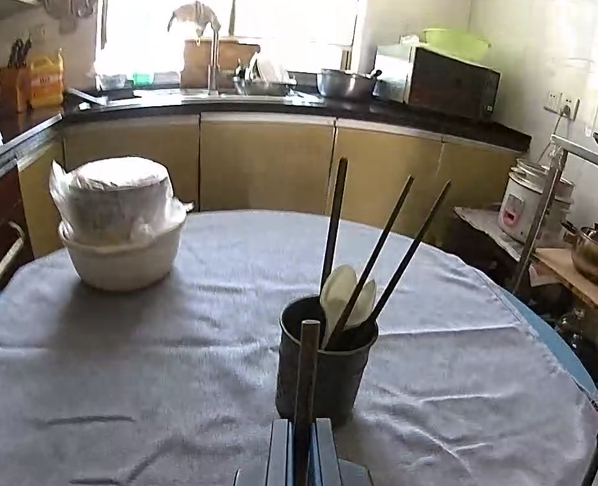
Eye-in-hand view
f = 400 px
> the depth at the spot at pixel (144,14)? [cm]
145.1cm.
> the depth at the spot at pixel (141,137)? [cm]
111.1cm.
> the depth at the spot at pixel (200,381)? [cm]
37.4cm.
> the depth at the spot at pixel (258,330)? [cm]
45.9cm.
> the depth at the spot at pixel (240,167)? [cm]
123.5cm.
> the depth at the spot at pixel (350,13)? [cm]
167.0cm.
